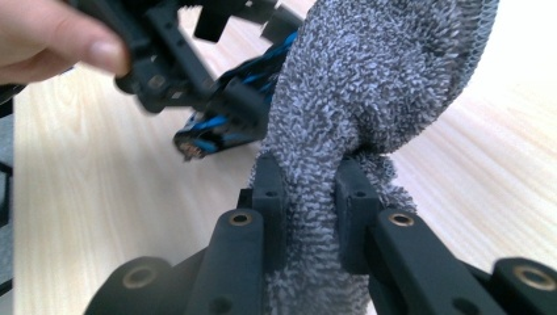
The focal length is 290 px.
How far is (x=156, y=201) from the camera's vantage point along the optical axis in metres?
0.248

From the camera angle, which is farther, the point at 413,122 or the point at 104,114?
the point at 104,114

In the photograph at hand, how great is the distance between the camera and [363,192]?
0.075 m

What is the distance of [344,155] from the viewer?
9.3 centimetres

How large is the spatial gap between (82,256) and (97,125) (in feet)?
0.495

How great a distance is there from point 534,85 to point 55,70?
370 millimetres

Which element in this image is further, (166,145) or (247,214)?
(166,145)

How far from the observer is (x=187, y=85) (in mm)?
130

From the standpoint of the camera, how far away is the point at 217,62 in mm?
346

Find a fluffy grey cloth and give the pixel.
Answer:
(367, 84)

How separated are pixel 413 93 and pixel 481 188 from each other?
6.67 inches

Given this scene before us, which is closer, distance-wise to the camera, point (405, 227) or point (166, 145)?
point (405, 227)

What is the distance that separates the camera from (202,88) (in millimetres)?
129

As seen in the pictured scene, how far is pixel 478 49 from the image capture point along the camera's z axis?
83mm

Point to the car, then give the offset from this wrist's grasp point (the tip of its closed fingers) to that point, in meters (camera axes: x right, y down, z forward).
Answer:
[217, 131], offset (-0.050, -0.024, 0.080)

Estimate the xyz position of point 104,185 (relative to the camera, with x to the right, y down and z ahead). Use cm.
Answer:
(-16.3, 2.7, 26.7)

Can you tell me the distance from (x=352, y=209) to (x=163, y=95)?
94 millimetres

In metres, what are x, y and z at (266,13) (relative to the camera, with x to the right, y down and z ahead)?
(-0.007, -0.088, 0.175)

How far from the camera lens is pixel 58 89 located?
1.207ft
